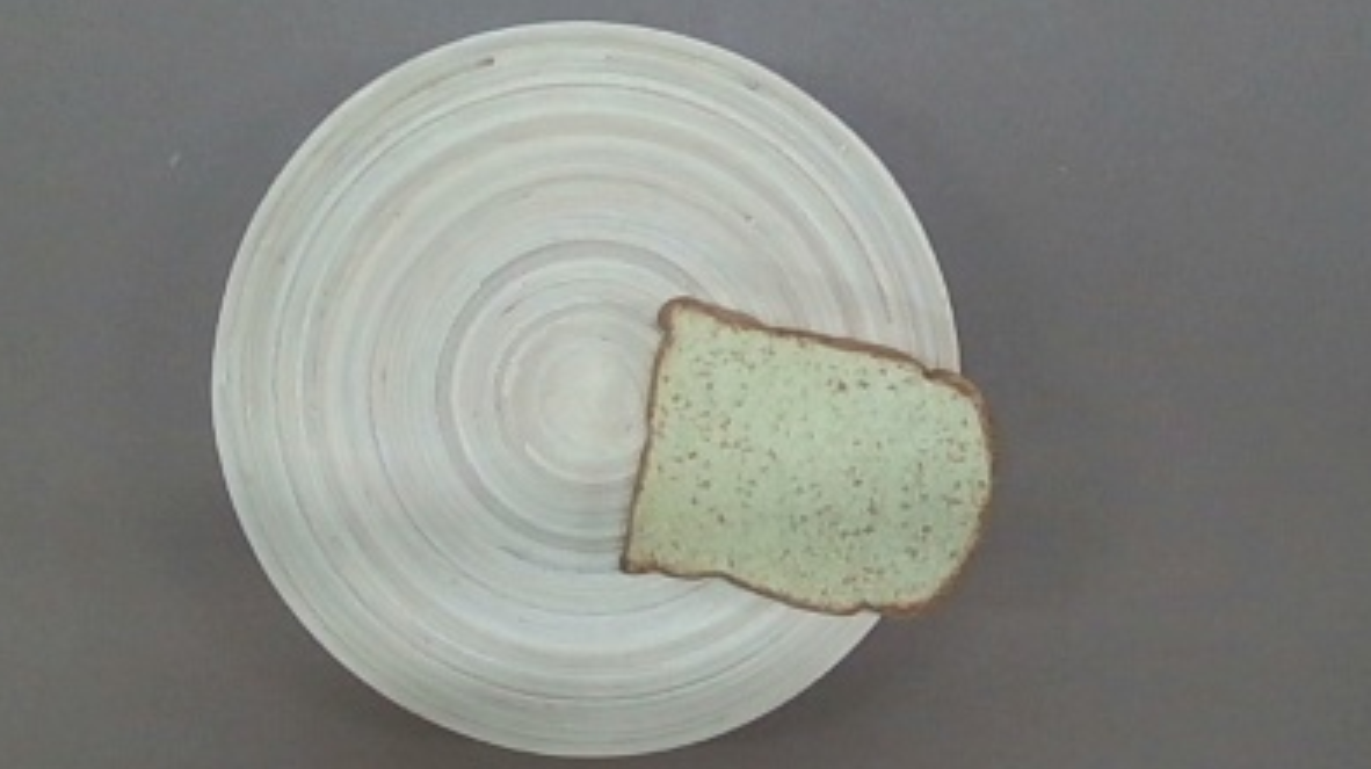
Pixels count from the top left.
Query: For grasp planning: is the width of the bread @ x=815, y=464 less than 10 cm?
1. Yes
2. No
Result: 2.
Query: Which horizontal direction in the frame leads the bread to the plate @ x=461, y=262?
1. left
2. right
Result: 1.
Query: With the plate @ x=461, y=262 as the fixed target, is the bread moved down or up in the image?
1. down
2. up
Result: 2.
